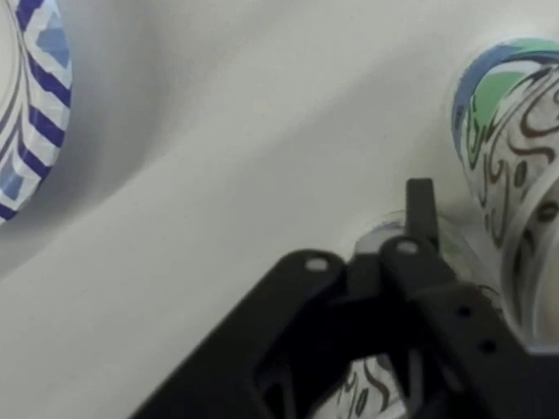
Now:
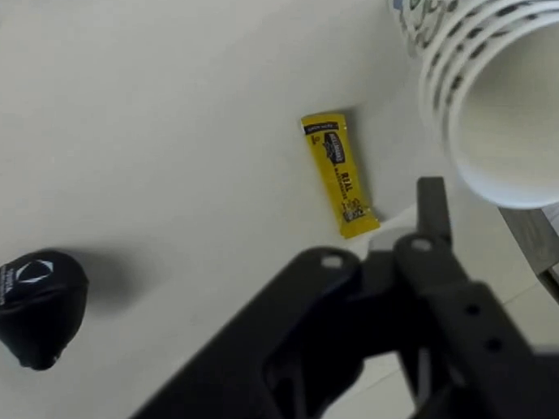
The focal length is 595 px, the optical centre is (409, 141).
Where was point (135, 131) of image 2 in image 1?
out of view
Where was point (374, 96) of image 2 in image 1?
hidden
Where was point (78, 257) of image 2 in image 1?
out of view
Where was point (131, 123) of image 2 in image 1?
out of view
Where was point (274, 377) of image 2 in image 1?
on the gripper
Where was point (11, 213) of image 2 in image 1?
out of view
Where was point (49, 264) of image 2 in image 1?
out of view
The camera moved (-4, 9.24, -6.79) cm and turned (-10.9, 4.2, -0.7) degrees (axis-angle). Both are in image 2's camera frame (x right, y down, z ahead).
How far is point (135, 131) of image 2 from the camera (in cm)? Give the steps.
Match in image 1: out of view, so can't triangulate
Depth by eye ~ 35.2 cm
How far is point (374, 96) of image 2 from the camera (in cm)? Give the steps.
Match in image 1: hidden, so can't triangulate
Depth by eye ~ 38.2 cm
